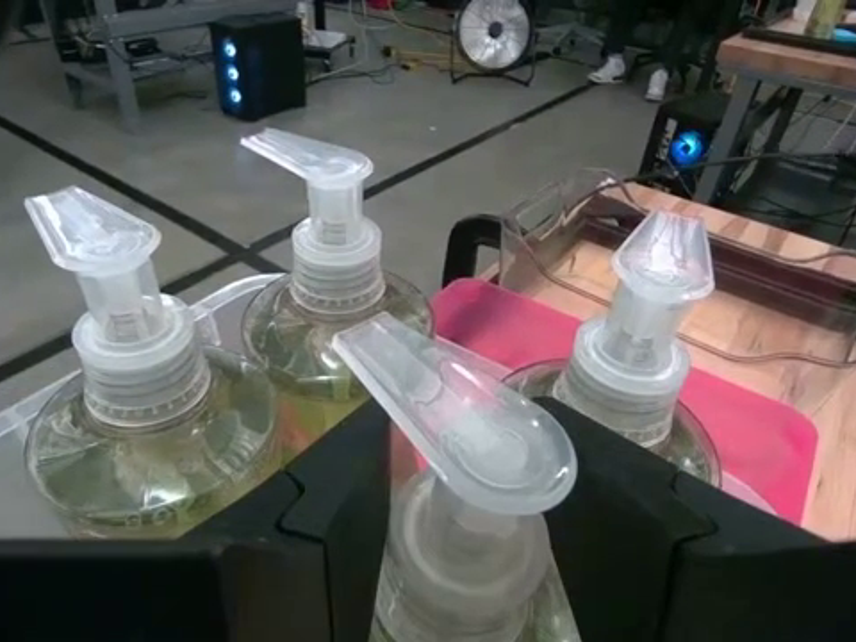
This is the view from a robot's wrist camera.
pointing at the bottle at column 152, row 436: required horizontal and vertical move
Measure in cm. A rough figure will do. 7cm to the left, 2cm down
